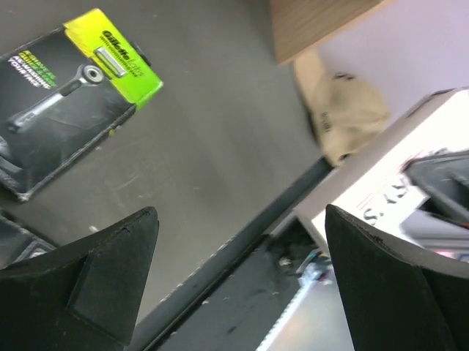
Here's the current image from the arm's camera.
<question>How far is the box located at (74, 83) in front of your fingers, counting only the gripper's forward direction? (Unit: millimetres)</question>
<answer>157</answer>
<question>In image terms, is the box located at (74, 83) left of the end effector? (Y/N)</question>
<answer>Y</answer>
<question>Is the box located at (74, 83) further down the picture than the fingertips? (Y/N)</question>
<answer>N</answer>
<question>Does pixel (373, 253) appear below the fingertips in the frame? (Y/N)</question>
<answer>Y</answer>
